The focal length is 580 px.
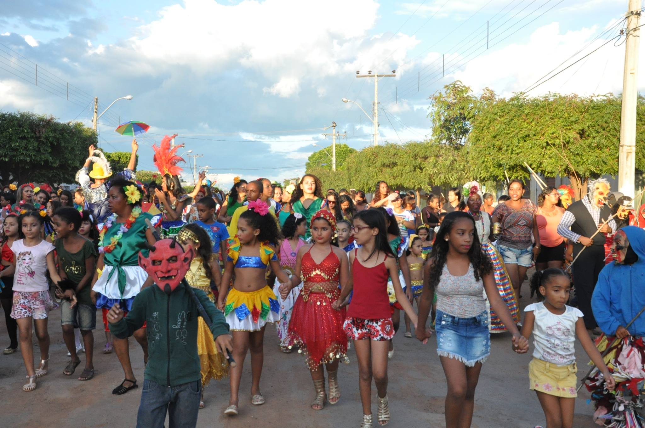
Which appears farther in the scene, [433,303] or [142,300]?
[433,303]

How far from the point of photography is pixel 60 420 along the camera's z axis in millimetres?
4949

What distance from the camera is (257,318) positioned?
524cm

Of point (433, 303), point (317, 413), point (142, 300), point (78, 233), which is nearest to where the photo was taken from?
point (142, 300)

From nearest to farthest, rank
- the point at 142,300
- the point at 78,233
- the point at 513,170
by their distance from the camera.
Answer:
the point at 142,300
the point at 78,233
the point at 513,170

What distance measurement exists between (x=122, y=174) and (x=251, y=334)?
3539mm

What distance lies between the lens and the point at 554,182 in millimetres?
27641

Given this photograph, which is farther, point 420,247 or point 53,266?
point 420,247

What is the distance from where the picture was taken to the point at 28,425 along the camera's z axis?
191 inches

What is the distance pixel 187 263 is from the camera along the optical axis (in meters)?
3.59

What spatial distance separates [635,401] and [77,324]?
17.6ft

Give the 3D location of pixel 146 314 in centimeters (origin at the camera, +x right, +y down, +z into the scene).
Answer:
(-112, 64, 368)

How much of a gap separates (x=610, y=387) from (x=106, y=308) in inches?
178

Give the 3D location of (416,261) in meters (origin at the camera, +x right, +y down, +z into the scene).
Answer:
(1.36, 0.68, 8.38)

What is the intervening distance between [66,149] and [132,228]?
28.6 m

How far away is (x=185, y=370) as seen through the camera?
360 centimetres

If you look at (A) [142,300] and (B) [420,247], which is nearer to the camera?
(A) [142,300]

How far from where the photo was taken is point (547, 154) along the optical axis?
1848 centimetres

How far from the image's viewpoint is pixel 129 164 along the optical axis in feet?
30.5

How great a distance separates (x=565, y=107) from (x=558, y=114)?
31 cm

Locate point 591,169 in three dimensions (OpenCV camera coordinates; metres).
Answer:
(8.37, -1.40, 17.95)

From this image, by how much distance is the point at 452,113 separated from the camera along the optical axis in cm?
2278

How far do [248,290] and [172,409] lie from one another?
1.82 metres
